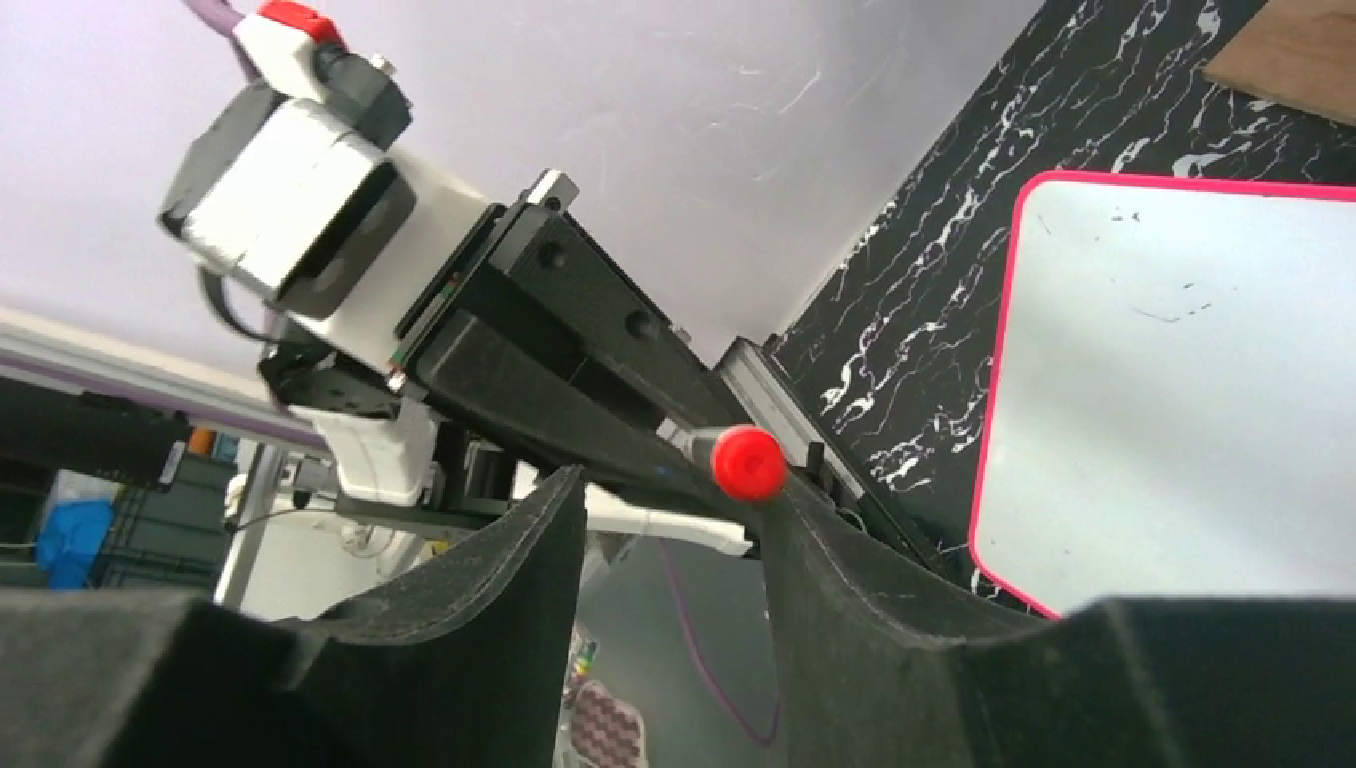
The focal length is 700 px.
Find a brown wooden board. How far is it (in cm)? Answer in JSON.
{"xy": [1288, 63], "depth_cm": 49.7}
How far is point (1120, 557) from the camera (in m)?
0.43
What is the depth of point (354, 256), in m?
0.17
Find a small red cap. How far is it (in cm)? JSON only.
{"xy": [745, 452], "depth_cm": 12.3}
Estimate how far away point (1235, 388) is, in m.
0.36
